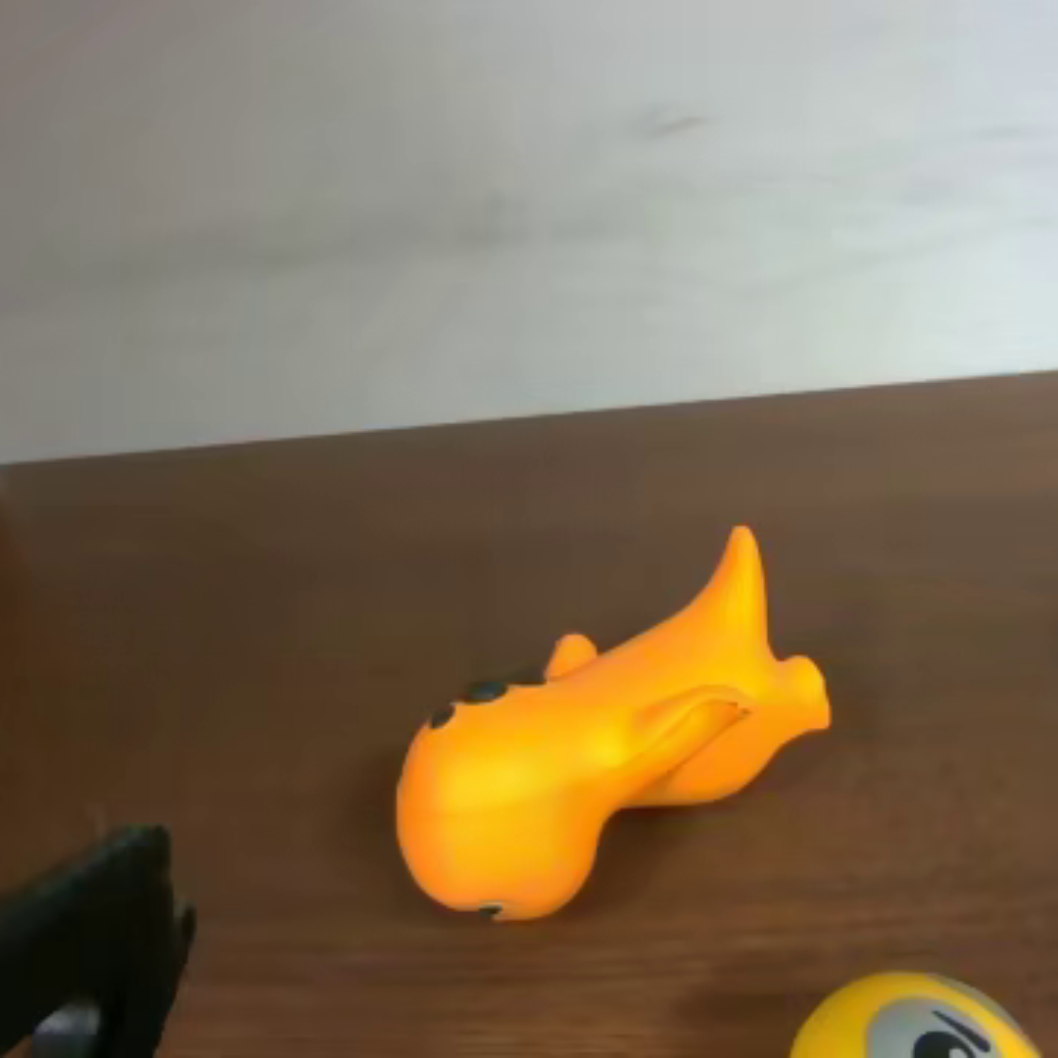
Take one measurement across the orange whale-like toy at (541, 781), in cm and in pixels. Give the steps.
True size ≈ 12.6 cm
Opposite edges: (408, 862), (765, 646)
Size in the image = √((765 - 408)² + (862 - 646)²) = 417 px
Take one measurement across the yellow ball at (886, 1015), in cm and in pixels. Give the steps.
True size ≈ 4.1 cm
Opposite edges: (812, 1015), (1006, 1015)
Size in the image = 1006 - 812 = 194 px
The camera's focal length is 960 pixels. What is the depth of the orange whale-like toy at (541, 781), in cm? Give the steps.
Distance from the camera = focal length × true size / size in the image = 960 × 12.6 / 417 = 29.0 cm
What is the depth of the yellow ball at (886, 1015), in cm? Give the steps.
Distance from the camera = focal length × true size / size in the image = 960 × 4.1 / 194 = 20.3 cm
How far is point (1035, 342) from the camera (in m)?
0.592
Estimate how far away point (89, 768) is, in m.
0.384
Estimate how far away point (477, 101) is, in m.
0.549
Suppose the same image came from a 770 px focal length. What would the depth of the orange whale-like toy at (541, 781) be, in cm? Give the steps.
Distance from the camera = focal length × true size / size in the image = 770 × 12.6 / 417 = 23.3 cm
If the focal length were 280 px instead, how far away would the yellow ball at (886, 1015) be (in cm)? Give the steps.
Distance from the camera = focal length × true size / size in the image = 280 × 4.1 / 194 = 5.9 cm
